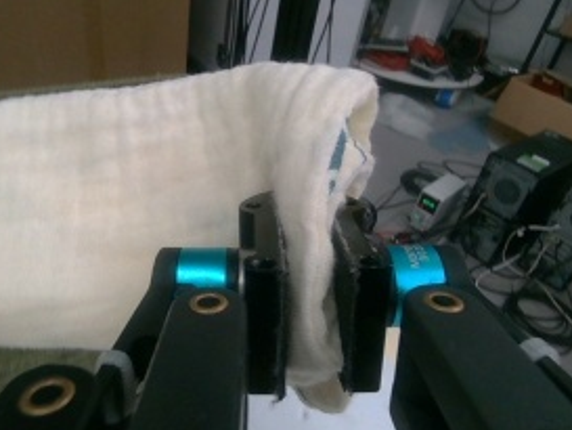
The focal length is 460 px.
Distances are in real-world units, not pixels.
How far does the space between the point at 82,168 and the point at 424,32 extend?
305.8 centimetres

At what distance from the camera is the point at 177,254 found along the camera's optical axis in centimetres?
8.4

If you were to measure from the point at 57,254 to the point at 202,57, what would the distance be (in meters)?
2.325

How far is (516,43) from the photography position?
2888 mm

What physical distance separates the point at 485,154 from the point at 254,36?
1.544 m

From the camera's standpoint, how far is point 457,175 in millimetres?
2091

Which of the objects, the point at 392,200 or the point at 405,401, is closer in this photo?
the point at 405,401

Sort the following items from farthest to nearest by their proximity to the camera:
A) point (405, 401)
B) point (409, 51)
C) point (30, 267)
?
point (409, 51) → point (30, 267) → point (405, 401)

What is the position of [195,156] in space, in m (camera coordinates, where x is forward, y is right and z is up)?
(0.142, -0.029, 0.019)

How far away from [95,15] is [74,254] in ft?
5.709

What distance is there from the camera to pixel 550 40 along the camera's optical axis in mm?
2784

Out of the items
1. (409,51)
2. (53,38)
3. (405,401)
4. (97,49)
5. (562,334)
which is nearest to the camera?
(405,401)

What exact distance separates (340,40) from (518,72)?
47.70 inches

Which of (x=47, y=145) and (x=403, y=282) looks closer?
(x=403, y=282)

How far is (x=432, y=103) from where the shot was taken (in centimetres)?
272.7

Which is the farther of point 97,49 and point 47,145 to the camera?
point 97,49

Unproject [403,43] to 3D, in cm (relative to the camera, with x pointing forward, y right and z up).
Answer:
(276.5, 69.1, 102.3)

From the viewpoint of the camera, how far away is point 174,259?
0.270ft

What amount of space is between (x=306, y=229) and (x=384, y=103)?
255.2 centimetres

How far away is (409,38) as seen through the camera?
9.244 feet

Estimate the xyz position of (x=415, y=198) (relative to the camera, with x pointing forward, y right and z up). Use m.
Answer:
(1.858, 0.512, 0.067)

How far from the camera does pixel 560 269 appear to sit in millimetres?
1504

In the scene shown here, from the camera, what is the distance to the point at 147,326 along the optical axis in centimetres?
6.8
